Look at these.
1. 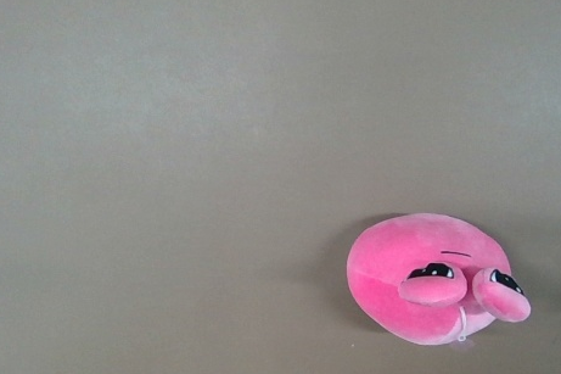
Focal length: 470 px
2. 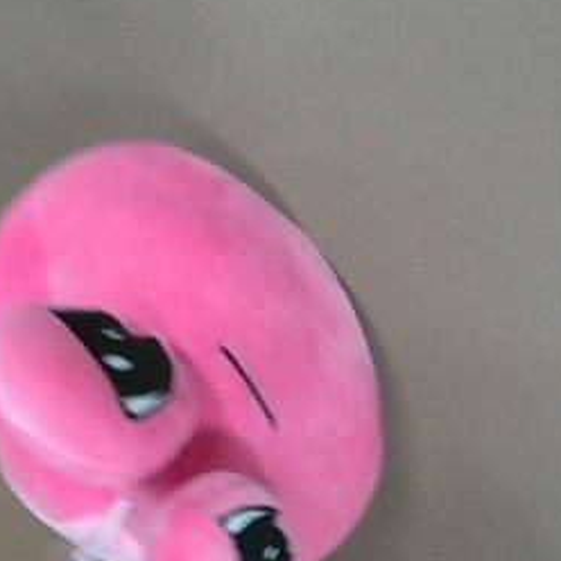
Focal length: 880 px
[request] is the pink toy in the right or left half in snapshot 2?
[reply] Left.
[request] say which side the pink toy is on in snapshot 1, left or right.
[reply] Right.
